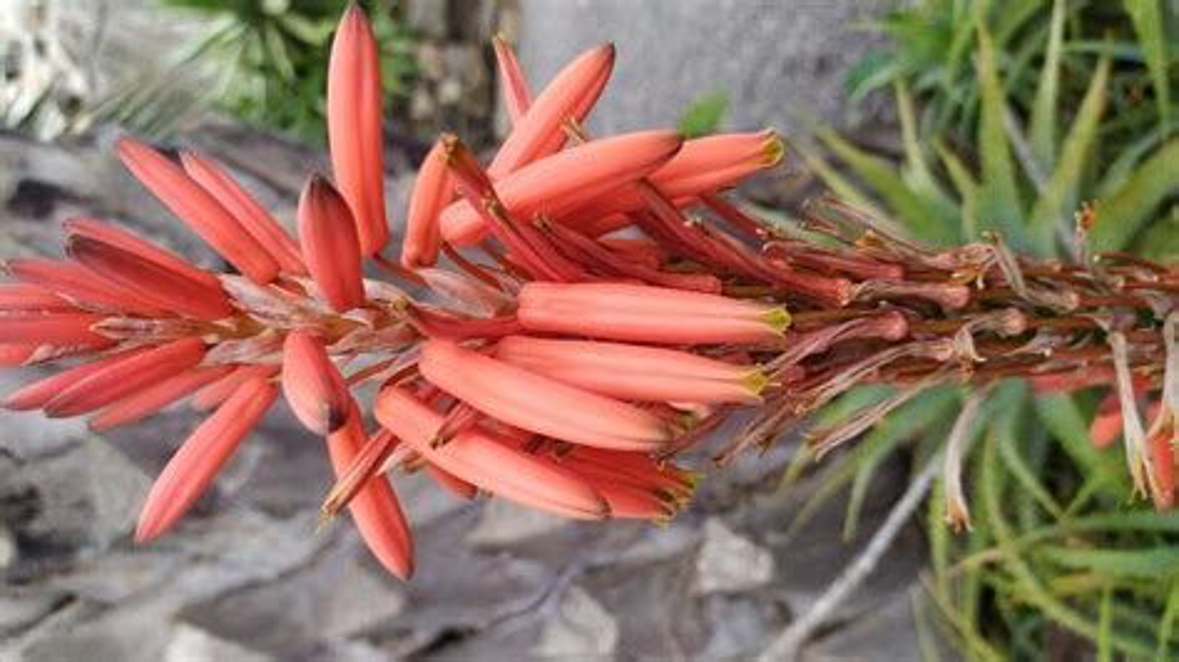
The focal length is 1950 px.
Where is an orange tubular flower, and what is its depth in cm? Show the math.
Pixel: (635, 372)
Endpoints: (496, 349), (764, 386)
Span in pixels = √((764 − 496)² + (386 − 349)²) = 271 px
Physical span ≈ 3.4 cm
Distance from the camera = focal length × physical span / span in pixels = 1950 × 3.4 / 271 = 24.5 cm
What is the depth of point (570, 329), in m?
0.249
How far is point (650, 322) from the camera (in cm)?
24.5
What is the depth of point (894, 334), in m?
0.276
